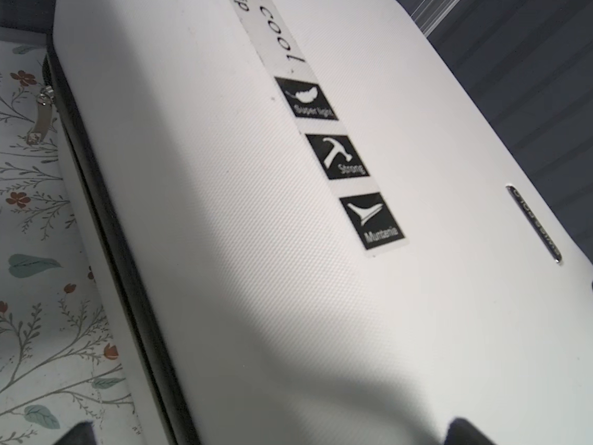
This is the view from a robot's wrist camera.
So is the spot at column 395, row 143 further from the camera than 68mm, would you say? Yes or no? Yes.
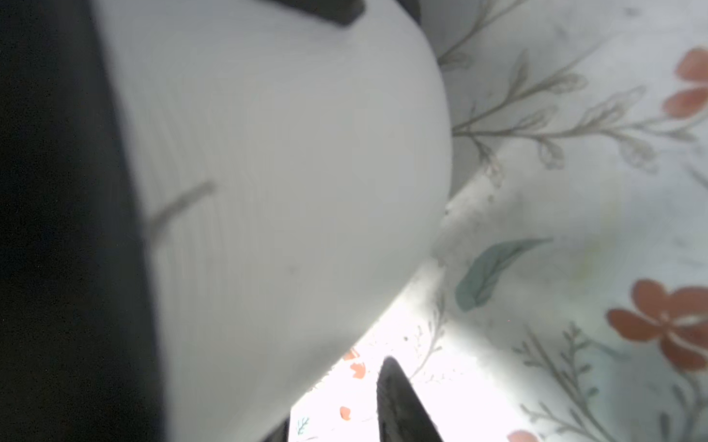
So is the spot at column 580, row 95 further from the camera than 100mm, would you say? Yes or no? No.
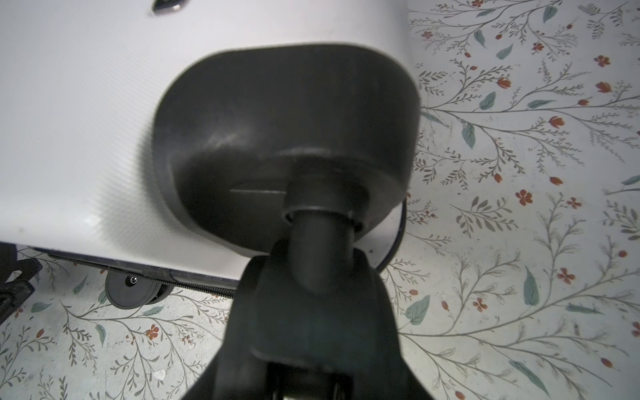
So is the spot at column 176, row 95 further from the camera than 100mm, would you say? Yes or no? No.
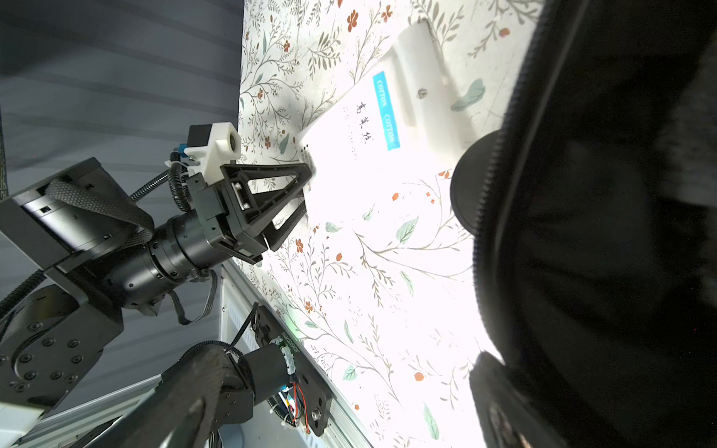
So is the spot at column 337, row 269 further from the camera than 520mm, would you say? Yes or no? No.
